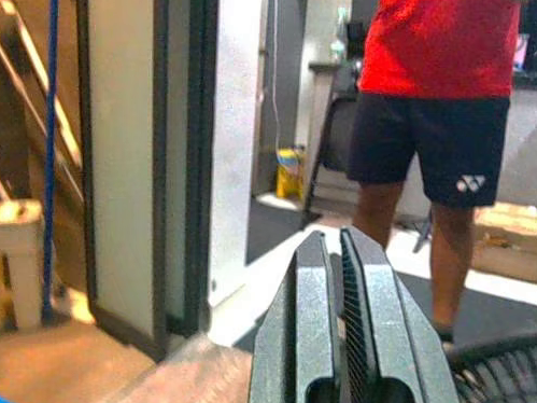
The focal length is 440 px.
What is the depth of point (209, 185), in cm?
109.1
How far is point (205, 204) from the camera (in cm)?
108.7
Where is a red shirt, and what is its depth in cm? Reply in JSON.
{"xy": [441, 40], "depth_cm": 92.3}
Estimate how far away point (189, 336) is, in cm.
114.2
